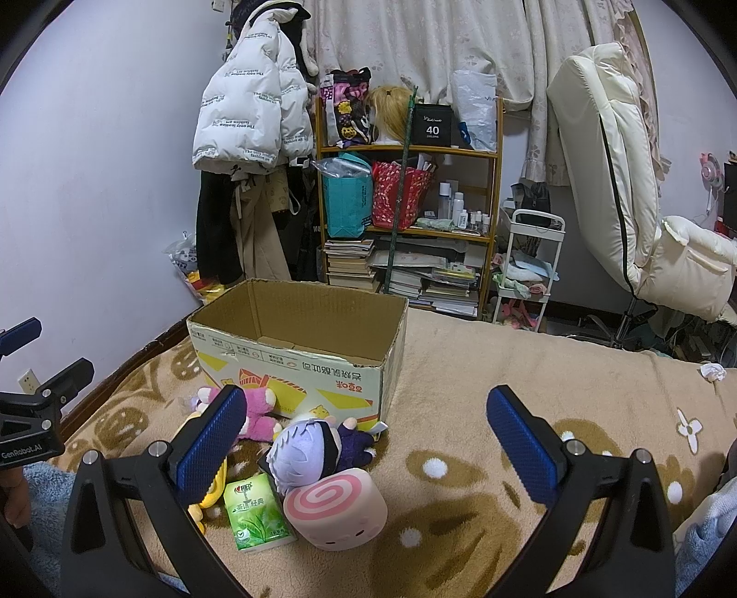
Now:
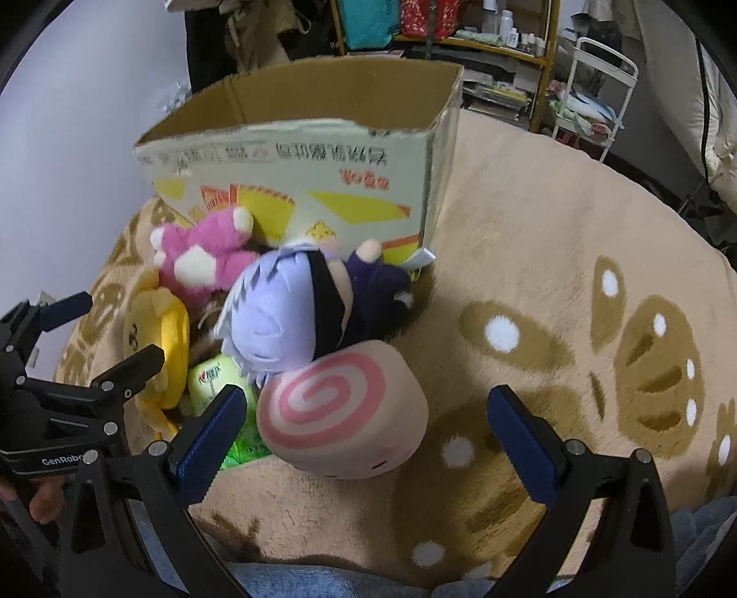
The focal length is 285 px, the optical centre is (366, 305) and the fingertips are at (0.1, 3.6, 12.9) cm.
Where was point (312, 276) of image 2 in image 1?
[323, 435]
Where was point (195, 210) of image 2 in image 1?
[228, 380]
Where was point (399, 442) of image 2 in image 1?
[370, 518]
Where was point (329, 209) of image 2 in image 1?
[327, 399]
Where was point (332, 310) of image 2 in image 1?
[332, 453]
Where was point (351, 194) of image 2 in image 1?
[341, 393]
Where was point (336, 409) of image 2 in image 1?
[334, 499]
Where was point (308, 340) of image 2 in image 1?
[319, 468]
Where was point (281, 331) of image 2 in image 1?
[307, 460]
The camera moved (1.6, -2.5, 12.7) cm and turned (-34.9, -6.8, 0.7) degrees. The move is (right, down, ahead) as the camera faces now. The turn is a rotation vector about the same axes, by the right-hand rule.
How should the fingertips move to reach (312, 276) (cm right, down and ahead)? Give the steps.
Same point in image 1: (323, 435)
Lens distortion: too large to triangulate
Depth ~ 12.2 cm
Right of the camera = (x - centre x) * depth / focal length = (312 - 366) * 12.2 / 285 = -2.3 cm
Down from the camera = (y - centre y) * depth / focal length = (276 - 305) * 12.2 / 285 = -1.2 cm
Offset = (right, down, depth) - fingertips = (-2.3, -1.2, 12.2) - (0.1, 3.6, 12.9) = (-2.4, -4.8, -0.7) cm
Would closing now pinch that exact spot? no
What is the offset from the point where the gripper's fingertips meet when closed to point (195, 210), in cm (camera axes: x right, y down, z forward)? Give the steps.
Same point in image 1: (228, 380)
Lens distortion: too large to triangulate
Depth ~ 20.9 cm
Right of the camera ~ -15.2 cm
Down from the camera ~ -8.4 cm
Offset = (right, down, depth) - fingertips = (-15.2, -8.4, 20.9) - (0.1, 3.6, 12.9) = (-15.3, -12.0, 8.0) cm
Would closing now pinch that exact spot? no
